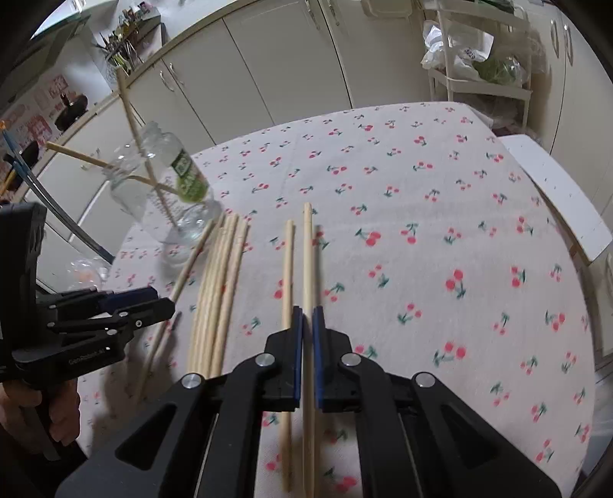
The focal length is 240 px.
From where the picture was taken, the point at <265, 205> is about 21.3 cm away.
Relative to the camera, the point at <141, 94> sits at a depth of 79.1 cm.
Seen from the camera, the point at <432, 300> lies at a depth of 12.2 cm.
